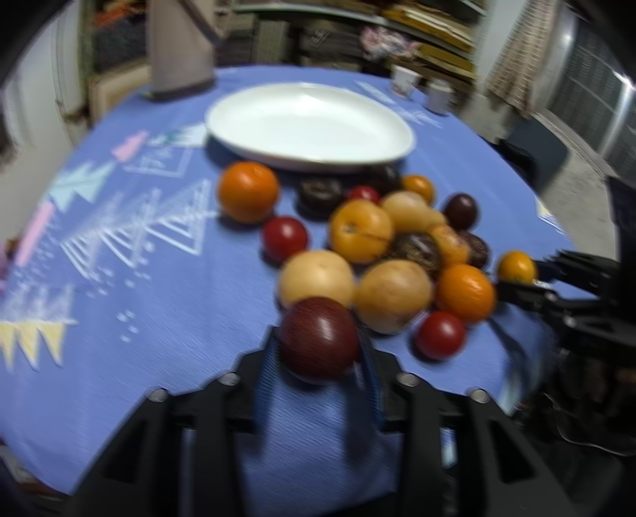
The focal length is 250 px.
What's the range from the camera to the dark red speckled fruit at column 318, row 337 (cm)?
roughly 9.5 centimeters
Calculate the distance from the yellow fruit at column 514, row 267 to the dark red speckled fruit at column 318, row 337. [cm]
roughly 15.6 centimeters
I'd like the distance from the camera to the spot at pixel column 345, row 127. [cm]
roughly 29.4 centimeters
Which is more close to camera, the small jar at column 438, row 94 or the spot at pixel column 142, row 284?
the spot at pixel column 142, row 284
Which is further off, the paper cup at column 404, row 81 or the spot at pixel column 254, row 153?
the paper cup at column 404, row 81
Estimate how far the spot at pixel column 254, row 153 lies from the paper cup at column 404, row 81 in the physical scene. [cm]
roughly 54.3 centimeters
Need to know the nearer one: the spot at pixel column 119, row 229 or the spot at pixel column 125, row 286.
the spot at pixel column 125, row 286
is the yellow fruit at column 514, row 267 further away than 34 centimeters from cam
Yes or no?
no
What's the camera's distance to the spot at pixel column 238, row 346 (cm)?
roughly 13.0 centimeters
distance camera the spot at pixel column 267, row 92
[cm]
roughly 30.0 centimeters
